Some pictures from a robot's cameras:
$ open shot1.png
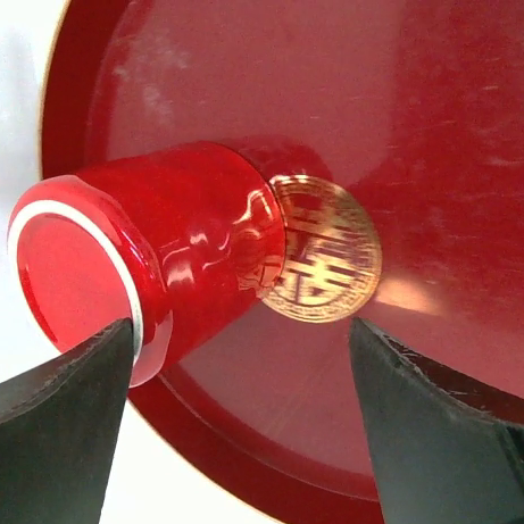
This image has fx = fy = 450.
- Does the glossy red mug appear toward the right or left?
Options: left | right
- left
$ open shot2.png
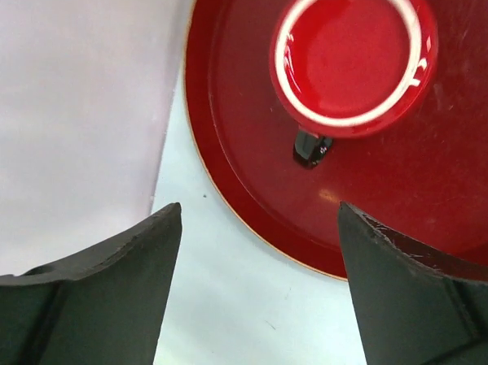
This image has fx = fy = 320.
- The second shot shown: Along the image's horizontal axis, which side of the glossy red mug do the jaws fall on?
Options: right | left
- left
